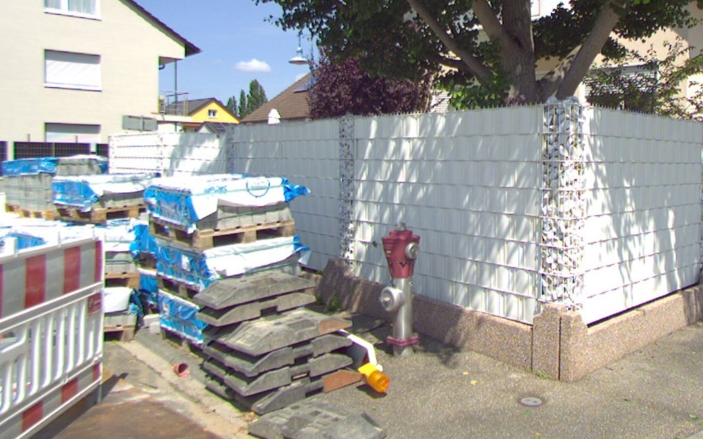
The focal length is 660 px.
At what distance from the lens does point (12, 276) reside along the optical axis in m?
3.55

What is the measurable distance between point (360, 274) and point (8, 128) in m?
24.0

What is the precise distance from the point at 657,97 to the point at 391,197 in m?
7.09

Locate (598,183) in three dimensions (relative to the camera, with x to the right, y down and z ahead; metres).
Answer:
(1.90, -0.26, 4.83)

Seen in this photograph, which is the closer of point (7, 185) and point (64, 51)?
point (7, 185)

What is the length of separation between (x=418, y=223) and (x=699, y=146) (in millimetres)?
3015

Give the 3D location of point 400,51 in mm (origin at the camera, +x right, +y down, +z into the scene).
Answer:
(636, -2080, 8345)

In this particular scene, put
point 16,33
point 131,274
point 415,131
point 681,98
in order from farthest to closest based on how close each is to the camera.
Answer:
point 16,33, point 681,98, point 131,274, point 415,131

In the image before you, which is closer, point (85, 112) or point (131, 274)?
point (131, 274)

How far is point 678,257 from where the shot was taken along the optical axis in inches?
234

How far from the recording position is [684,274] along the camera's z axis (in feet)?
20.0

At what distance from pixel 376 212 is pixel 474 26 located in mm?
2113

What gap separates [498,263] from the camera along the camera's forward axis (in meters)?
5.20

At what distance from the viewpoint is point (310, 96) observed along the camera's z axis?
55.8ft

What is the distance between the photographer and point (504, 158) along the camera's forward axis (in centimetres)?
507

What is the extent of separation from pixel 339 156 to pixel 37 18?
79.4 feet

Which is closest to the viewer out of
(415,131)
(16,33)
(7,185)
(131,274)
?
(415,131)

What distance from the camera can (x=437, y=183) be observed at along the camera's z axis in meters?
5.76

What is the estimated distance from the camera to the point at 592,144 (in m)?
4.76

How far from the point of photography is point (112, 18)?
93.1ft

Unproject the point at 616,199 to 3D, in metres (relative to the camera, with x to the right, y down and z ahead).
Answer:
(2.13, -0.15, 5.04)

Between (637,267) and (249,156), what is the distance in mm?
5224

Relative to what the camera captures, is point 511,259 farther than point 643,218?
No
